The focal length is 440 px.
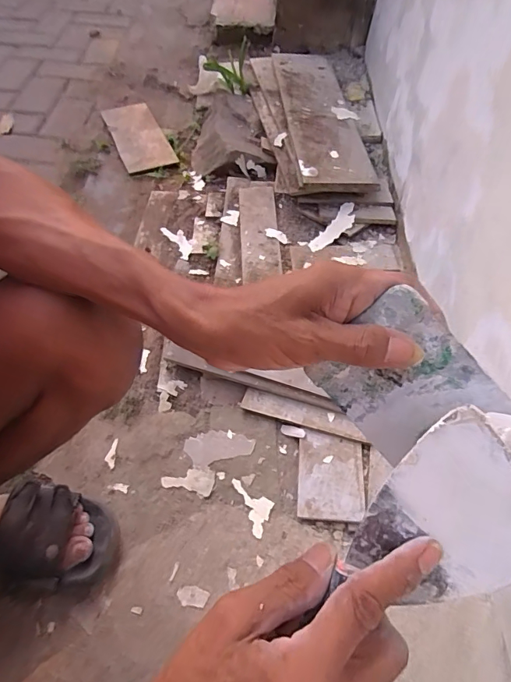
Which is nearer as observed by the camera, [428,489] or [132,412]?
[428,489]

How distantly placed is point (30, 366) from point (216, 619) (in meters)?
0.207

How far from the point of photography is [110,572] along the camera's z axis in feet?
1.789

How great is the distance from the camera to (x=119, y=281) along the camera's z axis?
0.873 ft

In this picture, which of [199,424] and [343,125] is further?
[343,125]

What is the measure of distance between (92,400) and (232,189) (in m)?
0.744

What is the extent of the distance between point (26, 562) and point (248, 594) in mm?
423

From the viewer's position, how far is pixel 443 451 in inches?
8.67

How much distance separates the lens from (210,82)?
1.252 metres

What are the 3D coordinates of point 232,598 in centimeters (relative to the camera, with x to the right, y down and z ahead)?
(-1.1, 12.6, 22.2)

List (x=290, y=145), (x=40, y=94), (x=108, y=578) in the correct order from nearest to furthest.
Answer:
(x=108, y=578), (x=290, y=145), (x=40, y=94)

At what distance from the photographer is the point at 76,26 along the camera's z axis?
1.594 metres

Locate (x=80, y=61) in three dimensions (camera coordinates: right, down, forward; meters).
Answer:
(-0.584, -0.930, 1.437)

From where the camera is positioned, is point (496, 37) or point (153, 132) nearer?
point (496, 37)

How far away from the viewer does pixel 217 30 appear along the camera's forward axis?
1.414 m

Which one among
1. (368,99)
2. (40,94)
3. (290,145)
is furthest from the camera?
(40,94)

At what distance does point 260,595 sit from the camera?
0.726 ft

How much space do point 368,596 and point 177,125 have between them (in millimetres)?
1307

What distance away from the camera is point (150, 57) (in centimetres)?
149.4

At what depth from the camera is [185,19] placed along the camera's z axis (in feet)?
5.377

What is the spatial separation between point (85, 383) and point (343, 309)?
0.195m

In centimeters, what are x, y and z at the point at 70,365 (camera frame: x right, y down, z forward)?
(-13.1, 1.7, 31.0)

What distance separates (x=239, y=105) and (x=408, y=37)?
0.420 metres
